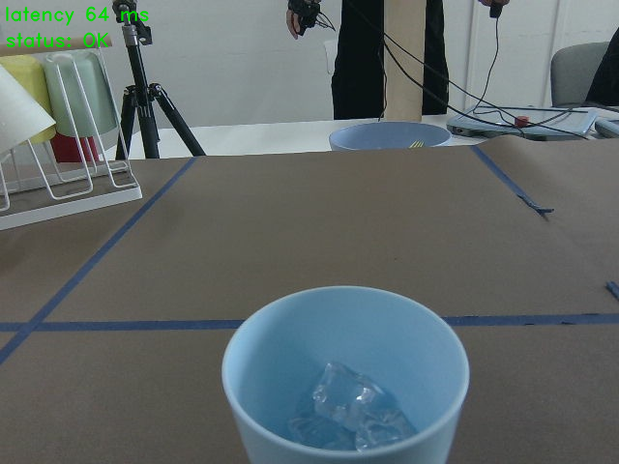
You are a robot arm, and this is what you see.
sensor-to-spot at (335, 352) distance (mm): 181
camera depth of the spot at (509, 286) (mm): 319
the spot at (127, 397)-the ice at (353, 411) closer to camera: ice at (353, 411)
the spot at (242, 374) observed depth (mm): 155
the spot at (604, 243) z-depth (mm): 366
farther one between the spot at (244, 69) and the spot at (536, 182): spot at (244, 69)
